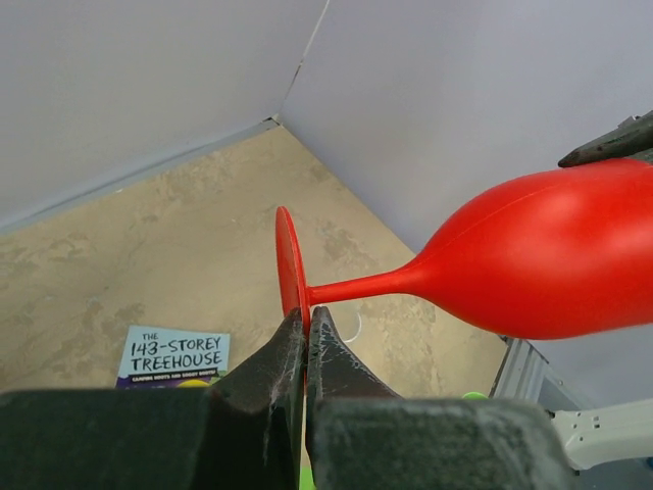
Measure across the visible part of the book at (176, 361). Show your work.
Physical span ≈ 12.9 cm
Edges: (122, 356), (227, 366)
Apparent span = sqrt((227 - 122)^2 + (366 - 356)^2) = 105 px
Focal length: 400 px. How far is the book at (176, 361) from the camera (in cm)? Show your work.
Distance = focal length * physical span / apparent span = 400 * 12.9 / 105 = 49.1 cm
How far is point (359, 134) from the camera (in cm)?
85.4
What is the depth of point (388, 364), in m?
0.68
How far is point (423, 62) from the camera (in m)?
0.71
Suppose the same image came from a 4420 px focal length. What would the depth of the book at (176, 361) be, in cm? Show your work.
Distance = focal length * physical span / apparent span = 4420 * 12.9 / 105 = 543.0 cm
